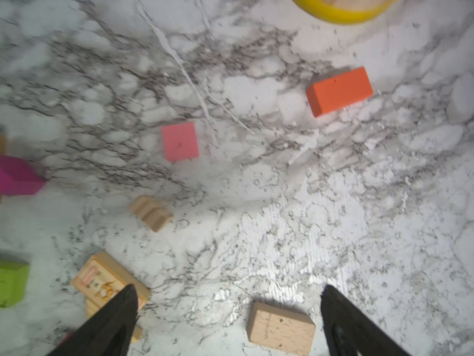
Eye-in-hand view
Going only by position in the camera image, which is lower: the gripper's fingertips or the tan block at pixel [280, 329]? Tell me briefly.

In the camera image, the tan block at pixel [280, 329] appears lower than the gripper's fingertips.

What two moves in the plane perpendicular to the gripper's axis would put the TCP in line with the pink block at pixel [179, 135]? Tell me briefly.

Shift 42mm to the left and 42mm up.

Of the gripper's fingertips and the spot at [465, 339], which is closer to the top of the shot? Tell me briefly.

The gripper's fingertips are nearer the top of the shot than the spot at [465, 339].

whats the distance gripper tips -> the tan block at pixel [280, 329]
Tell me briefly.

The fingertips are 127mm from the tan block at pixel [280, 329].

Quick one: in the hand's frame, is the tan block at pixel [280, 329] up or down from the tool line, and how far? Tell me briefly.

You'd move 108mm down.

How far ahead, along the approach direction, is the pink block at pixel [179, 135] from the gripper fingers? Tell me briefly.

The pink block at pixel [179, 135] is 121mm ahead.

